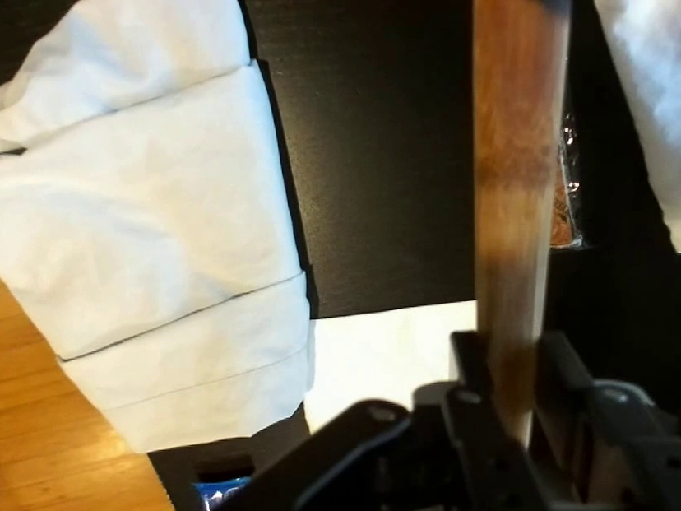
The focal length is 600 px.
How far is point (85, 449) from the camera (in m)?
1.362
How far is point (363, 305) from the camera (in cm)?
46.2
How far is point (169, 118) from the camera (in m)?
0.389
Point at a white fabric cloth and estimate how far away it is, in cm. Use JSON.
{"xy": [124, 223], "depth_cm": 41.6}
